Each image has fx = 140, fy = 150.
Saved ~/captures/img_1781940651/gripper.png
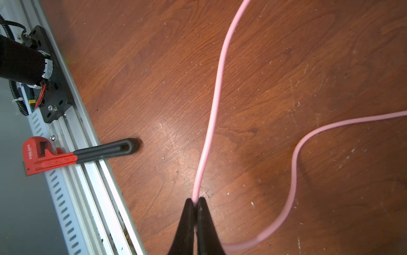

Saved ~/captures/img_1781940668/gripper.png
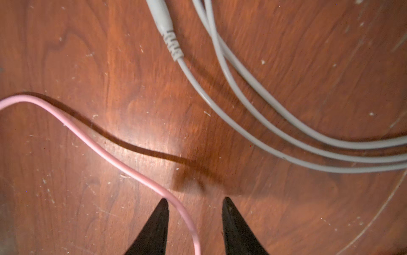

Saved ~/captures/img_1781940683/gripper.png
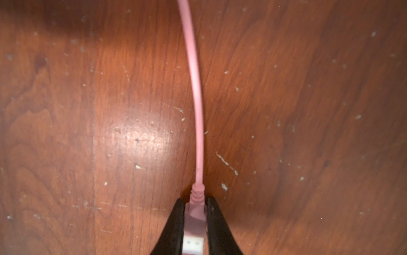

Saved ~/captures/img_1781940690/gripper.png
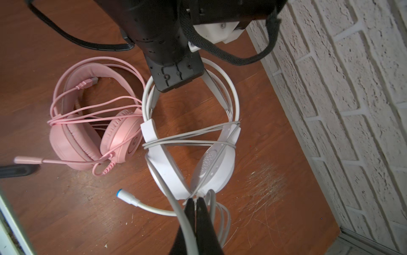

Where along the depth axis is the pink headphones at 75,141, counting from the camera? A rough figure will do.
9 inches
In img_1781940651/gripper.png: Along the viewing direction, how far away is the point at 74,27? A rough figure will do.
11 inches
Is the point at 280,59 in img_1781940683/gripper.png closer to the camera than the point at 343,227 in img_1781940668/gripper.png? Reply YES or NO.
YES
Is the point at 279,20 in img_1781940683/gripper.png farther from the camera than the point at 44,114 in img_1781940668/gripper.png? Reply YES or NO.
NO
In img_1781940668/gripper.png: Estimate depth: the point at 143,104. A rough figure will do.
4 inches
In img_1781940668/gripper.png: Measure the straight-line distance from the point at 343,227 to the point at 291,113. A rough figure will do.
4 inches
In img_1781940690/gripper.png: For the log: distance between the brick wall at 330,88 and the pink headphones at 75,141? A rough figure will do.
23 inches
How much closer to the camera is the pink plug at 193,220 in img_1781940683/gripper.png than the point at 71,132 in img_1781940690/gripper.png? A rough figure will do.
6 inches
